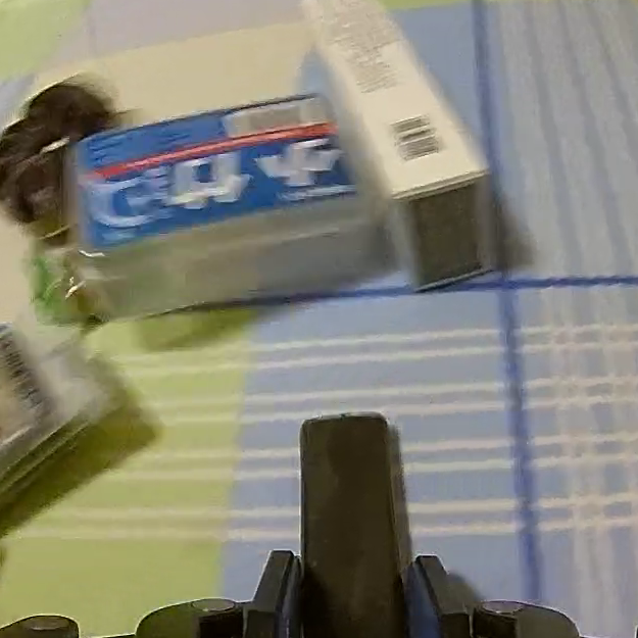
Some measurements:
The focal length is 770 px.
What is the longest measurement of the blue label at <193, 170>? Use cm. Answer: 7.8
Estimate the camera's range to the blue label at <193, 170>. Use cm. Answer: 21.1
